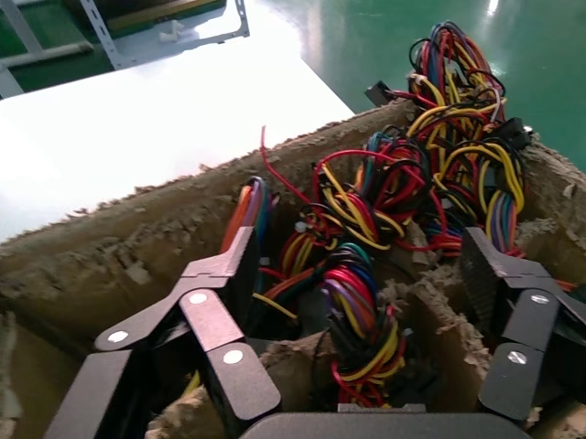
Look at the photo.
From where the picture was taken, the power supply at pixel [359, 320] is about 14.7 centimetres away.
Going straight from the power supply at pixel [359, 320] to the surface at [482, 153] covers 11.7 centimetres.
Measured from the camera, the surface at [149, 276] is 22.4 centimetres away.
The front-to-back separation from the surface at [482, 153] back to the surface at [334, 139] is 3.1 centimetres.
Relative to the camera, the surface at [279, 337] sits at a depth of 21.5 centimetres.
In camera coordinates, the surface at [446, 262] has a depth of 19.9 centimetres.
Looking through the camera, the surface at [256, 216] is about 19.8 centimetres away.
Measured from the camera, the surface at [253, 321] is 21.2 centimetres away.
